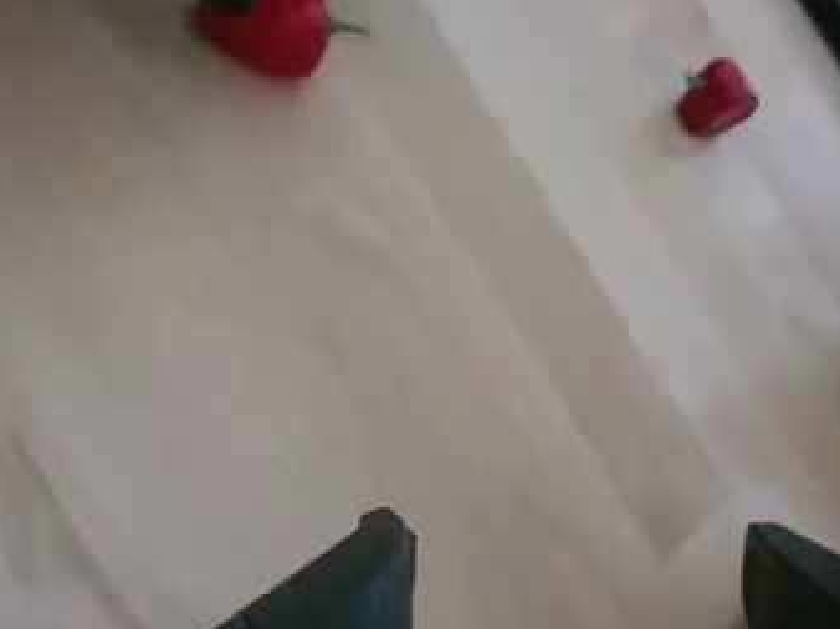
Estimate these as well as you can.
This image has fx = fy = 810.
Q: Give the lateral move that would center the gripper on the pepper at x=716, y=105.
A: Something like 7.6 cm to the right.
Q: Tell me the along-axis distance from the gripper's tips to the pepper at x=716, y=105.
A: Looks like 27.9 cm.
